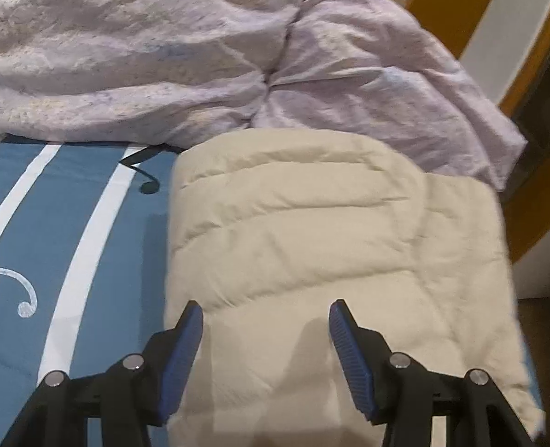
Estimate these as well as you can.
larger camera distance the spot at pixel (x=409, y=414) or the spot at pixel (x=403, y=109):
the spot at pixel (x=403, y=109)
the spot at pixel (x=64, y=135) observed depth:
0.303 m
distance from camera to the spot at pixel (x=471, y=163):
0.390 m
Euclidean distance the spot at pixel (x=168, y=350) to the spot at pixel (x=465, y=48):
0.678 m
viewer distance to the spot at pixel (x=465, y=48):
0.405 m
closer to viewer the spot at pixel (x=448, y=115) vs the spot at pixel (x=168, y=350):
the spot at pixel (x=168, y=350)
